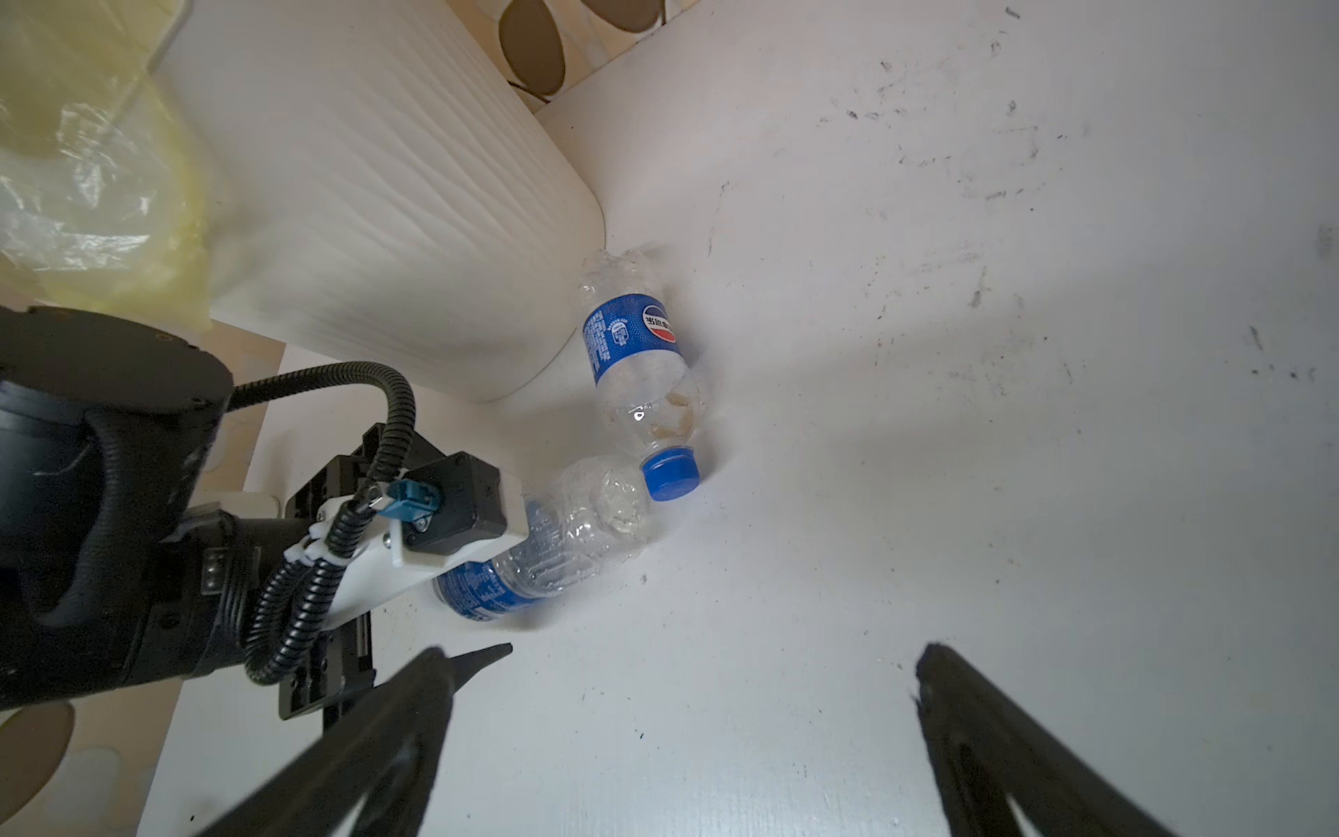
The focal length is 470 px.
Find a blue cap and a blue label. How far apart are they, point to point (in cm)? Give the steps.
Blue cap: pixel (671, 469), depth ≈ 25.9 cm
Blue label: pixel (630, 326), depth ≈ 27.5 cm
Difference across the image ≈ 8.0 cm
Depth difference = 27.5 - 25.9 = 1.6 cm
Distance = sqrt(difference across the image^2 + depth difference^2) = sqrt(8.0^2 + 1.6^2) = 8.2 cm
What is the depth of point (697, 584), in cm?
26.6
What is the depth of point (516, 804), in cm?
27.8
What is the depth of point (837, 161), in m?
0.311
